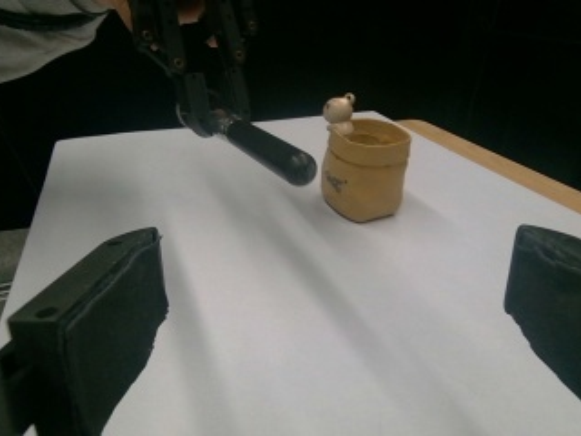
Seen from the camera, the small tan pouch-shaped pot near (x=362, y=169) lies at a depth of 0.34 m.
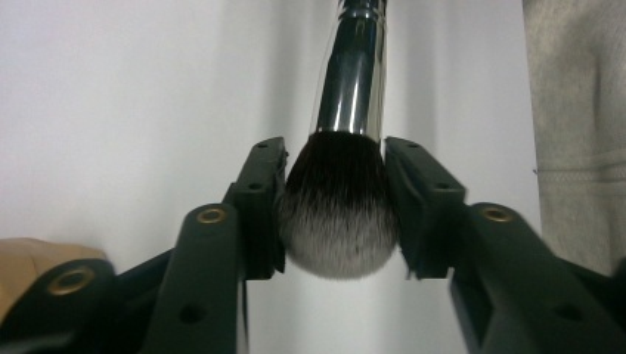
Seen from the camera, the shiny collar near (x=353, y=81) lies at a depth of 0.11 m.
